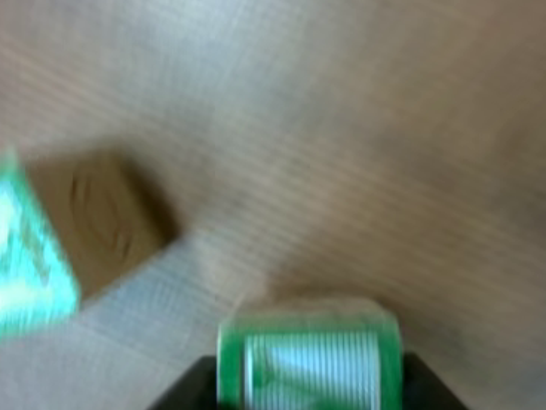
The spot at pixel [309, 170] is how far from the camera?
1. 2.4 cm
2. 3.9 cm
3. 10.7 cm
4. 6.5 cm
3

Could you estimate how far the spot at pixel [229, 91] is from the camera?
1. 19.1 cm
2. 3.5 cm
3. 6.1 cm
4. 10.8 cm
4

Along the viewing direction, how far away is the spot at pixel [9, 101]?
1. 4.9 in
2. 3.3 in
1

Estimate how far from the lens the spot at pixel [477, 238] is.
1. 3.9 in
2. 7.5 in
1

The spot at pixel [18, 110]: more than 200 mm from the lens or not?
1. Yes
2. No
2

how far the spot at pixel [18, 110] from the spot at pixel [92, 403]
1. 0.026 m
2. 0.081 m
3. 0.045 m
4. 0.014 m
2

